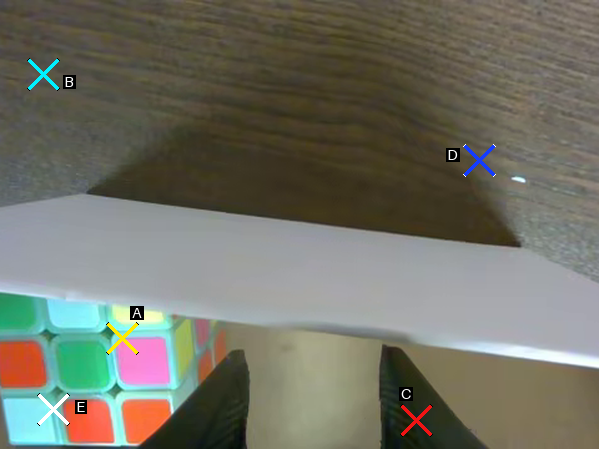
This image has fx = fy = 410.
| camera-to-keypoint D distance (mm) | 160 |
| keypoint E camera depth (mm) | 122 |
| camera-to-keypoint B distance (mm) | 163 |
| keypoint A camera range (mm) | 116 |
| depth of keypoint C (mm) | 63 |
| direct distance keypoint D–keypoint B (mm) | 179 |
